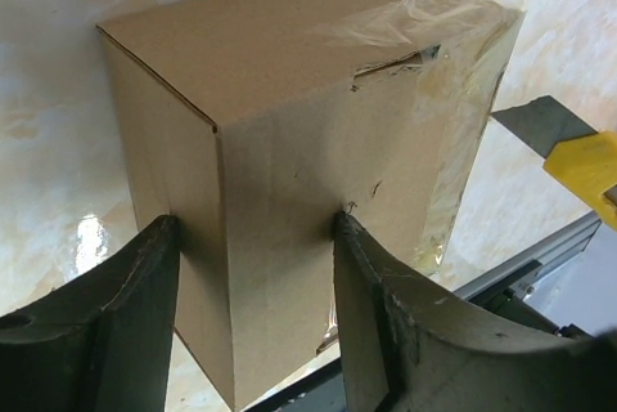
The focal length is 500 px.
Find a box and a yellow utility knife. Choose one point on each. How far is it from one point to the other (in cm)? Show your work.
Box: pixel (280, 103), depth ≈ 10.2 cm
Yellow utility knife: pixel (607, 171), depth ≈ 14.1 cm
Gap in the image plane ≈ 9.6 cm
Depth gap = 14.1 − 10.2 = 3.9 cm
Straight-line distance = √(gap in the image plane² + depth gap²) = √(9.6² + 3.9²) = 10.4 cm
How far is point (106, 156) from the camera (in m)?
0.155
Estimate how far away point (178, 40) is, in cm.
12.3
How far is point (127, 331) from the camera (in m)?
0.086
